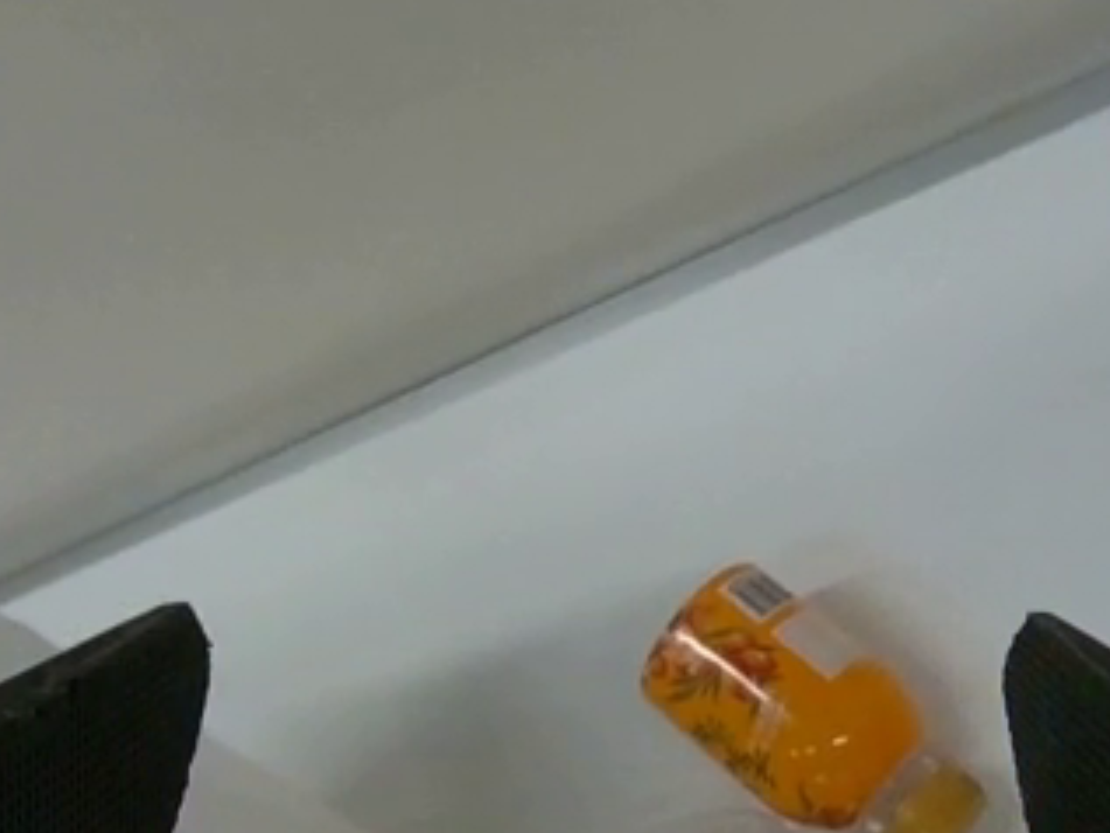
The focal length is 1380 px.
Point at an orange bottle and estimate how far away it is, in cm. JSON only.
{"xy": [751, 670], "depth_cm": 45.7}
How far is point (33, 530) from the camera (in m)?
0.753
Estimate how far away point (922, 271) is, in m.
0.579
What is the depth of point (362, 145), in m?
0.557
